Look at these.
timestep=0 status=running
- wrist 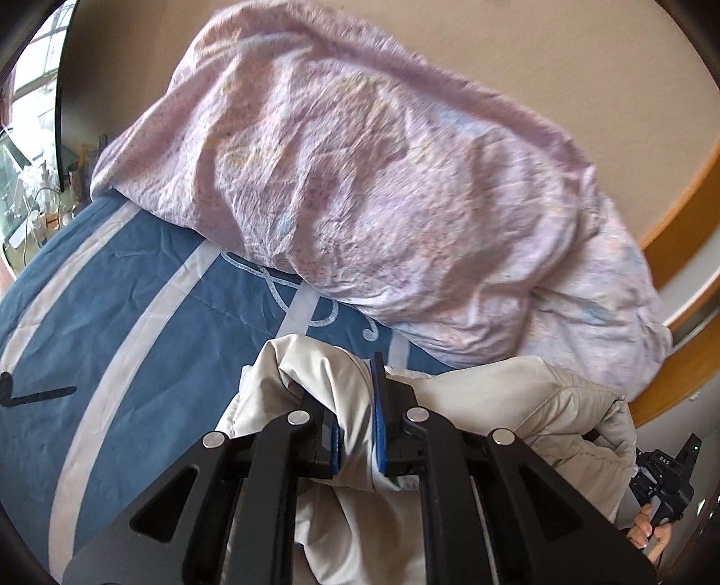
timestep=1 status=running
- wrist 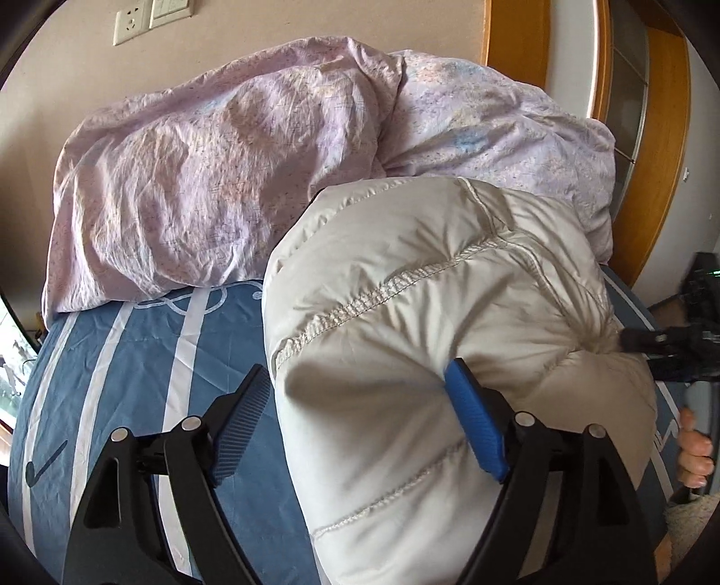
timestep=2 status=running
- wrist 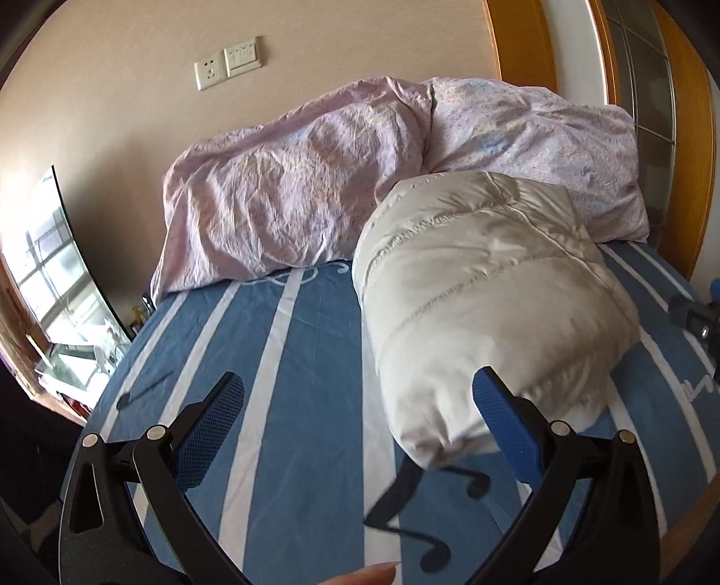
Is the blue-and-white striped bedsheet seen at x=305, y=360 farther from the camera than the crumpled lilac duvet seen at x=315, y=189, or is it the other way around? crumpled lilac duvet
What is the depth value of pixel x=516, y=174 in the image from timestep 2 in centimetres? 41.7
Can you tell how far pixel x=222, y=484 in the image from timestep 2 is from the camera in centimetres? 19.4
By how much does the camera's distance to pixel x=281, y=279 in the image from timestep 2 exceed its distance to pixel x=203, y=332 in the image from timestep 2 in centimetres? 9.9
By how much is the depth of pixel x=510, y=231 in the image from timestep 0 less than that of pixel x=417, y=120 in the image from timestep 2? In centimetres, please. 15.9
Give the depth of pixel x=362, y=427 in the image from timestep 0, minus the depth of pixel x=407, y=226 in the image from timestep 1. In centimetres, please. -7.7
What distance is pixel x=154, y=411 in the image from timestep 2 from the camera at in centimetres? 26.9
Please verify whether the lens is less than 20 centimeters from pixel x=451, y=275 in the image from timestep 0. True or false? false
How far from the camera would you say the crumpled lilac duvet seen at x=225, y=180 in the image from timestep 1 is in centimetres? 26.5
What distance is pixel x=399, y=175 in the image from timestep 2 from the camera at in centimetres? 43.2
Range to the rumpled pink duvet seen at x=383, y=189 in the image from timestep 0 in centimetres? 24.7
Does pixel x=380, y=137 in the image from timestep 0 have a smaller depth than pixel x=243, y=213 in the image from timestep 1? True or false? true
